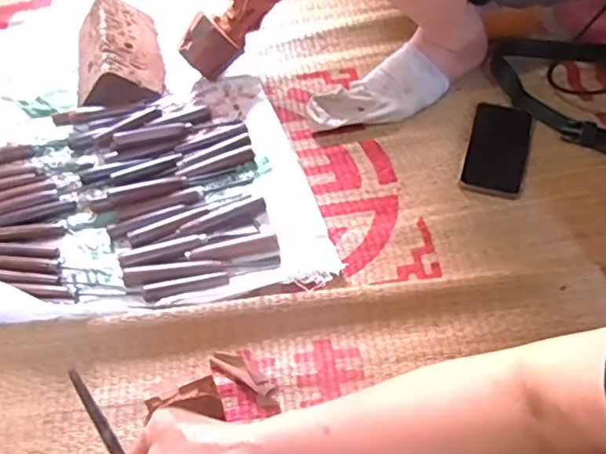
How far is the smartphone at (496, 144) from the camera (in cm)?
76.4
